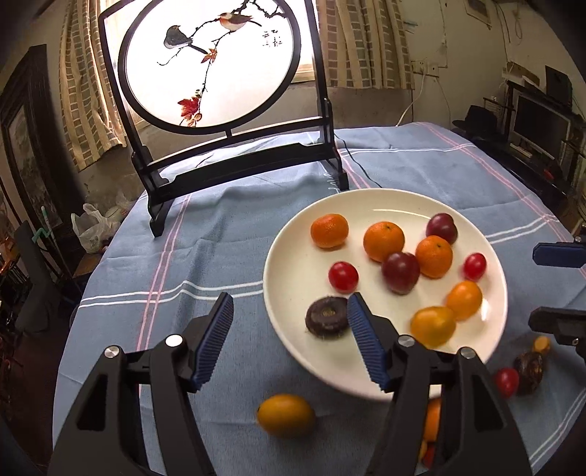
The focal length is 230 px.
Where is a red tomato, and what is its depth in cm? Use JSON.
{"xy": [342, 275], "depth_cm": 19.5}
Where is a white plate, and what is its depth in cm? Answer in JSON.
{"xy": [296, 266], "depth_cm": 23.7}
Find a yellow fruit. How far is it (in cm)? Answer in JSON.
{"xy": [284, 415], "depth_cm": 11.8}
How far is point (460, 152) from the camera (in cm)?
40.6
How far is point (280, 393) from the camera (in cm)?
15.5
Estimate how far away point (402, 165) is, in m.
0.396
